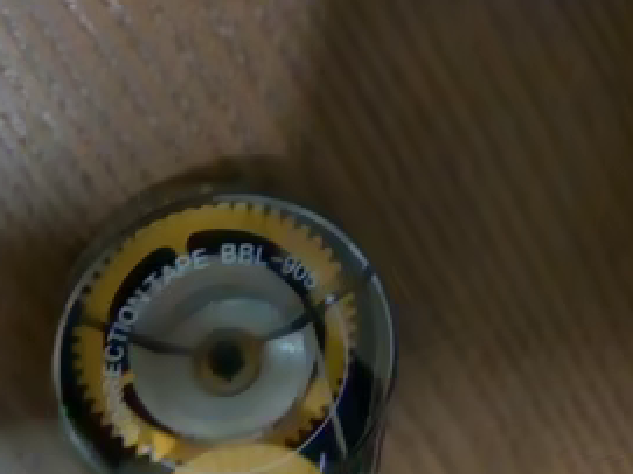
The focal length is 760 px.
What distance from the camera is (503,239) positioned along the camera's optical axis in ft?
0.41

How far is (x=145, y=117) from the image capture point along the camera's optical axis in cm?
10.4

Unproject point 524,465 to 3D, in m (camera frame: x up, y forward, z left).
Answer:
(-0.039, 0.135, -0.035)

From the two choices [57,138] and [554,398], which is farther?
[554,398]

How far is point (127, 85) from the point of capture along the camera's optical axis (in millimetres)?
102

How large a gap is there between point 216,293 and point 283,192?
0.02m

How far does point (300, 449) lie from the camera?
0.11m

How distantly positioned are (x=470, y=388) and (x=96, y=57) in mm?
78

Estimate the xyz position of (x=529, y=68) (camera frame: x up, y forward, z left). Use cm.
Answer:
(2.4, 12.0, -3.0)

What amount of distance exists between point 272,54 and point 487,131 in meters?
0.04

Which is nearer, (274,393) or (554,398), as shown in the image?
(274,393)

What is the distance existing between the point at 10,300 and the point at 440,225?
0.214ft

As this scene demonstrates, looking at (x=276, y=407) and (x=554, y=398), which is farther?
(x=554, y=398)

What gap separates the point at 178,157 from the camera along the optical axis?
106mm

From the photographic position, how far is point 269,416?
0.345 feet

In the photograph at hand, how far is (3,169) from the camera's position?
0.10 meters

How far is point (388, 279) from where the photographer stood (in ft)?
0.39

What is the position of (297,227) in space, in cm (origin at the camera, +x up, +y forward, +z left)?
(0.1, 10.6, 0.3)

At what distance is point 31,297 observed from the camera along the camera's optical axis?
10.4cm
